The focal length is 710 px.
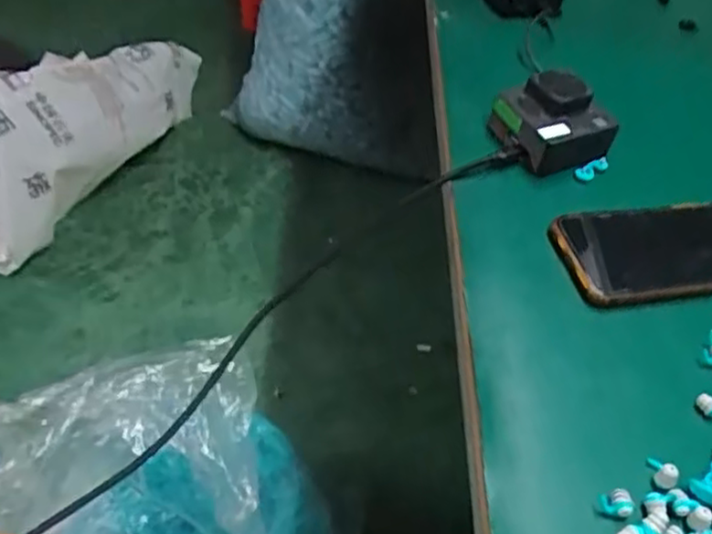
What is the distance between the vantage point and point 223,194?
5.615ft

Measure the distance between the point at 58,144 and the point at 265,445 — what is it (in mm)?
711

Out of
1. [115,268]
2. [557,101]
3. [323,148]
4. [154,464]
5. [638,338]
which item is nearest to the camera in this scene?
[638,338]

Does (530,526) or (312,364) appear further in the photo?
(312,364)

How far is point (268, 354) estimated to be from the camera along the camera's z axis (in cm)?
130.2

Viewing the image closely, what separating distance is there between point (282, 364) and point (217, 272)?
0.822 feet

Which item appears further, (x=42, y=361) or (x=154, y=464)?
(x=42, y=361)

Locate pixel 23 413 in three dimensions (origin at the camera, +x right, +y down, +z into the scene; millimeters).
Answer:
(-332, 147, 727)

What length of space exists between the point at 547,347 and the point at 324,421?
89.9 centimetres

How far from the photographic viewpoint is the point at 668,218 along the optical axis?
0.515 meters

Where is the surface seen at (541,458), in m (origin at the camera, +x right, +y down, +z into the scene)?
(0.102, 0.105, 0.383)

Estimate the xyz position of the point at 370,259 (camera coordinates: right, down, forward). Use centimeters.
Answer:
(2.8, -1.4, 135.0)

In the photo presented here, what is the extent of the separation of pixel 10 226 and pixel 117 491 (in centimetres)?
77.2

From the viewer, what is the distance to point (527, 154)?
0.544 meters

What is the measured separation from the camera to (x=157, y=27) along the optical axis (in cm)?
208.4

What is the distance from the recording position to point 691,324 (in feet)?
1.500

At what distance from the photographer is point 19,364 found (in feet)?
4.063

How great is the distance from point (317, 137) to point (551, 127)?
3.548 feet

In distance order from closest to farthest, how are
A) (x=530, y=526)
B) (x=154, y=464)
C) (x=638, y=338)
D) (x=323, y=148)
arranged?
1. (x=530, y=526)
2. (x=638, y=338)
3. (x=154, y=464)
4. (x=323, y=148)

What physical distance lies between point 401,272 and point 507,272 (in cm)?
87.5

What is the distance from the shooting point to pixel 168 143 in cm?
158.8

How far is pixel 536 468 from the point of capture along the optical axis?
0.379m

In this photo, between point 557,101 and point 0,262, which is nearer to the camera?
point 557,101
